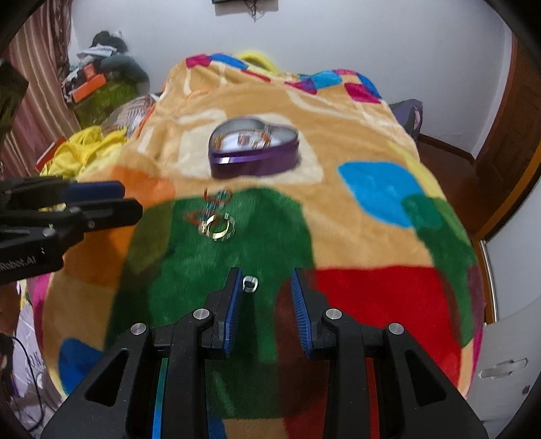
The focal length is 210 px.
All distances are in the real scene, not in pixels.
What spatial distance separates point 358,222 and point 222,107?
11.20 inches

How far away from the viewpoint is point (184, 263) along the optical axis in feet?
0.49

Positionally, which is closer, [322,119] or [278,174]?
[278,174]

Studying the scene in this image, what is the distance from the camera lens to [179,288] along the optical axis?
0.13 metres

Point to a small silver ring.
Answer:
[250, 283]

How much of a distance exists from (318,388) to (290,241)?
104 millimetres

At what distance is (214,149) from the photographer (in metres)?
0.20

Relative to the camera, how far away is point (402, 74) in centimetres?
92.1

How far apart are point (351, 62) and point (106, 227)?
5.070ft

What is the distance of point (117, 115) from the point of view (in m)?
0.87

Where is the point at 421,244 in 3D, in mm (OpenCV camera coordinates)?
(135, 18, 141)

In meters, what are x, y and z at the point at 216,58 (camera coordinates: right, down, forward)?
(-0.162, -0.561, 0.537)

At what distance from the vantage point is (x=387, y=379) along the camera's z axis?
47mm

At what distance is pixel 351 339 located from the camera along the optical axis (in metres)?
0.06

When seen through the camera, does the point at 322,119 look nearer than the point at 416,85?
Yes

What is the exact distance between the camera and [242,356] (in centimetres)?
10.6

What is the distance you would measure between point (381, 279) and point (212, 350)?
116mm

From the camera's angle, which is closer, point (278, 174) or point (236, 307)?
point (236, 307)
